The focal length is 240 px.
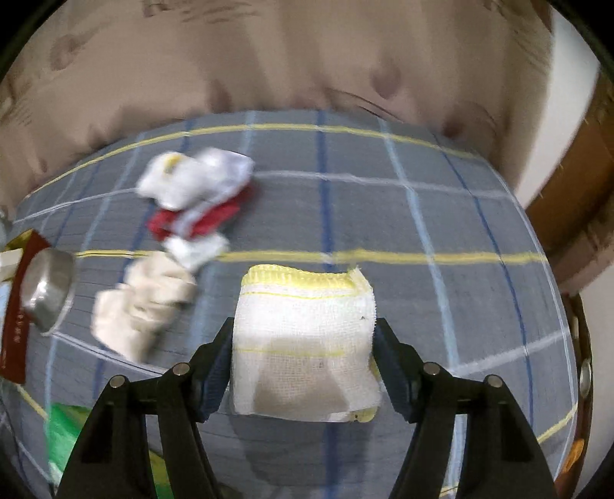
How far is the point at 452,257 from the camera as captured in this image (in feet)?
0.68

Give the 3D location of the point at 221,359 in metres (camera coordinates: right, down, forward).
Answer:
(-0.032, 0.038, 0.080)

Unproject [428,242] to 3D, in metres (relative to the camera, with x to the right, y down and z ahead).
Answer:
(0.124, -0.018, 0.217)

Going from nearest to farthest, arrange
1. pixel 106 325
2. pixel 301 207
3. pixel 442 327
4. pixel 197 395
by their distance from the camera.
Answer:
pixel 197 395 → pixel 106 325 → pixel 442 327 → pixel 301 207

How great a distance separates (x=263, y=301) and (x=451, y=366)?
16.3 centimetres

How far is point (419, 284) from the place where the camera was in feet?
0.63

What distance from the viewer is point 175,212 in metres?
0.18

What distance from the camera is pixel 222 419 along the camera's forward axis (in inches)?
5.17

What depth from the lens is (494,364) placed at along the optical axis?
0.15 meters

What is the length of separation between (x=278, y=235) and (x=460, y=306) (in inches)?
7.15

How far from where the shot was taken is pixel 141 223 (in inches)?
8.81

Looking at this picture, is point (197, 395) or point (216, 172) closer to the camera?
point (197, 395)

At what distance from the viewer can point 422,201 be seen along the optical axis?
0.25 m

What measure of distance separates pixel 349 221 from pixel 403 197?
8.1cm

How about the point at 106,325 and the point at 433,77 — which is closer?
the point at 106,325

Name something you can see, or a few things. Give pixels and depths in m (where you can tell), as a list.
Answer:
- upturned metal bowl (48,291)
- crumpled cream cloth (142,306): 0.145 m
- grey plaid tablecloth (383,215): 0.232 m
- yellow-stitched hem (294,279): 0.105 m

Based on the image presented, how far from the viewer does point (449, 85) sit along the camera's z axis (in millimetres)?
258

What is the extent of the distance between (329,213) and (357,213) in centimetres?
2.9
